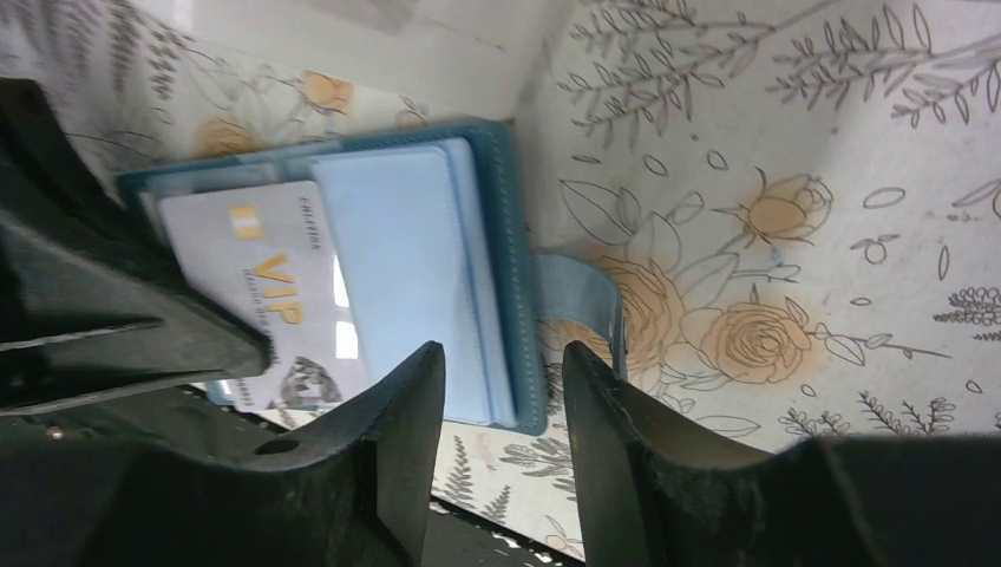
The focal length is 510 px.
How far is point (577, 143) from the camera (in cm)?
14.3
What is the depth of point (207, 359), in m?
0.18
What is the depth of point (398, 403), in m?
0.10
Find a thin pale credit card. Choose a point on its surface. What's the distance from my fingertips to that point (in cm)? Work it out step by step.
Where the fingertips would meet: pixel (502, 352), depth ≈ 14.9 cm
Thin pale credit card: pixel (248, 235), depth ≈ 17.3 cm
Forward = object depth - fingertip depth = 17.3 - 14.9 = 2.4 cm
Right of the fingertips ≈ -8.7 cm
Down from the fingertips ≈ -3.7 cm
Distance = √(forward² + right² + down²) = √(2.4² + (-8.7)² + (-3.7)²) = 9.8 cm
